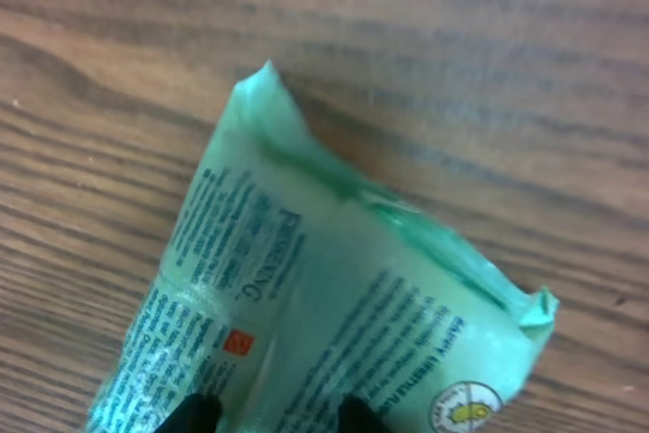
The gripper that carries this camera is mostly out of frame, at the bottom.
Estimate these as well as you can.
Q: Fingertips: closer than 2 in to the teal pack at (326, 298)?
A: yes
